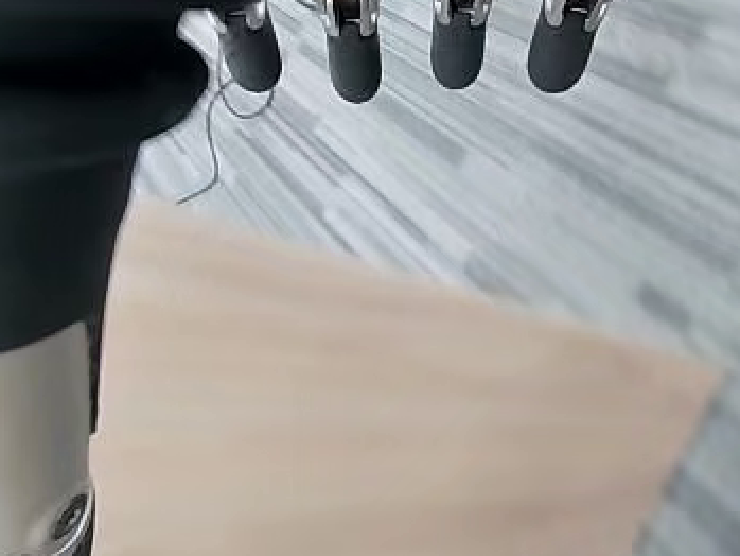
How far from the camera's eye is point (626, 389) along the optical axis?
490mm

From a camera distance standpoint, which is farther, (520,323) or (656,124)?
(656,124)

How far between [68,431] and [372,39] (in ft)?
0.413

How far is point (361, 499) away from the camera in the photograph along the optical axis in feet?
1.134

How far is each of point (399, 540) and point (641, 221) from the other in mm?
482

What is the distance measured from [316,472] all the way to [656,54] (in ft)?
2.127

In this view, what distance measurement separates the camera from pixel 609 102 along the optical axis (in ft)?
2.545

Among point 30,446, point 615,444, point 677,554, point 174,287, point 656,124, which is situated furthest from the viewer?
point 656,124

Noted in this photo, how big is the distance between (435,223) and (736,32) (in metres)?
0.396

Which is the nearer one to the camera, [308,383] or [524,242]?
[308,383]

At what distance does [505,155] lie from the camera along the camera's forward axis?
2.801 ft

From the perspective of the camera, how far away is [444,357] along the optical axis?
34.1cm

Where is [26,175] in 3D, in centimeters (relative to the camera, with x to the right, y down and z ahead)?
(-2.6, -0.8, 4.9)

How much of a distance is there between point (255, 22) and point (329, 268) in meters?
0.129

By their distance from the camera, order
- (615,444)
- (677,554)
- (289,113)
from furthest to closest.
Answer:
(289,113)
(677,554)
(615,444)

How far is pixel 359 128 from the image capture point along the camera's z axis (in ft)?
3.438

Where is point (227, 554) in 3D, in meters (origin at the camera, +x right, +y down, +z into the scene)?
(-0.063, 0.121, 0.300)

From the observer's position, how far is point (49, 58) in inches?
1.86

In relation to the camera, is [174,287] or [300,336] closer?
[174,287]

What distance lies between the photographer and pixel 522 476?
0.443 m

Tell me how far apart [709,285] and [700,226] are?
0.200ft

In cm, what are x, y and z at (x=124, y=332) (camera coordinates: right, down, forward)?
(-8.3, 1.8, 22.2)

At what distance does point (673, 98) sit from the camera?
2.396 ft
